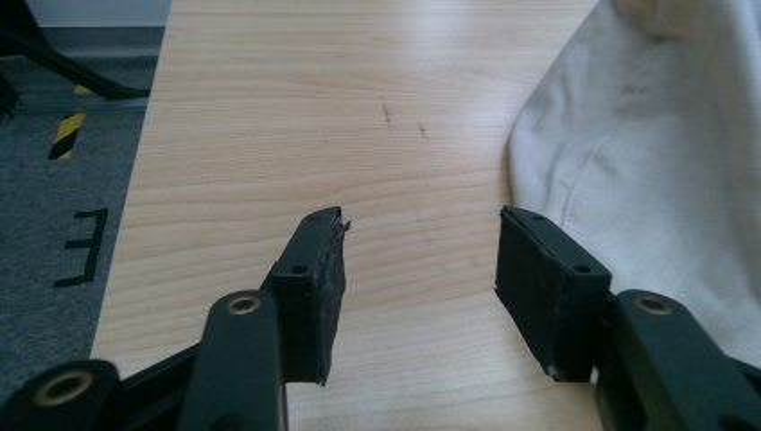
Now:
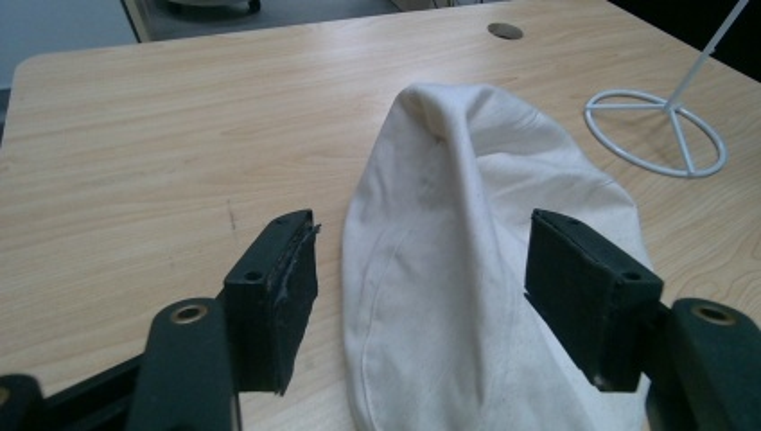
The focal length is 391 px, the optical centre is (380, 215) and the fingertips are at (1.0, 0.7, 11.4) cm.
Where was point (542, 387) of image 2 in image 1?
out of view
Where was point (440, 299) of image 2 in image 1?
[663, 203]
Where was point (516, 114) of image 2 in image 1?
out of view
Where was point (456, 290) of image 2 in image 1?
[692, 191]
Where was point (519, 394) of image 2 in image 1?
out of view
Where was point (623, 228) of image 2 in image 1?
out of view
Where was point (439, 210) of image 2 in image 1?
[651, 118]
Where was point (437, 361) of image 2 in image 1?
[668, 263]
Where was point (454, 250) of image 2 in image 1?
[683, 154]
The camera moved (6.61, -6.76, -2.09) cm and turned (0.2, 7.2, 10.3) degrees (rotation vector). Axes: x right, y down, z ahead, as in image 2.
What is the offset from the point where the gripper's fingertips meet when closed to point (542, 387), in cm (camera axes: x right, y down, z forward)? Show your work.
In image 1: out of view, so can't triangulate
Depth by eye: about 16.1 cm
Right of the camera = (x - centre x) * depth / focal length = (542 - 380) * 16.1 / 391 = 6.7 cm
Down from the camera = (y - centre y) * depth / focal length = (387 - 215) * 16.1 / 391 = 7.1 cm
Offset = (right, down, depth) - fingertips = (6.7, 7.1, 16.1) - (1.0, 0.7, 11.4) = (5.7, 6.4, 4.7) cm
Is that point where the fingertips would close? no
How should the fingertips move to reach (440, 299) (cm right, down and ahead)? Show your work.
In image 1: (663, 203)
Lens distortion: small
With the camera's turn undone = (663, 203) rotated by (-0.2, -7.2, -10.3) degrees = (588, 163)
Shift in x = 588 - 440 = 148 px
Pixels from centre = 588 - 380 = 208 px
Depth = (focal length * move right - pixels from centre * move ahead) / shift = (391 * 6.61 - 208 * (-2.09)) / 148 = (2584.51 - (-434.72)) / 148 = 3019.23 / 148 = 20.4 cm
Right of the camera = (x - centre x) * depth / focal length = (440 - 380) * 20.4 / 391 = 3.1 cm
Down from the camera = (y - centre y) * depth / focal length = (299 - 215) * 20.4 / 391 = 4.4 cm
Offset = (right, down, depth) - fingertips = (3.1, 4.4, 20.4) - (1.0, 0.7, 11.4) = (2.1, 3.7, 9.0) cm
Is that point where the fingertips would close? no
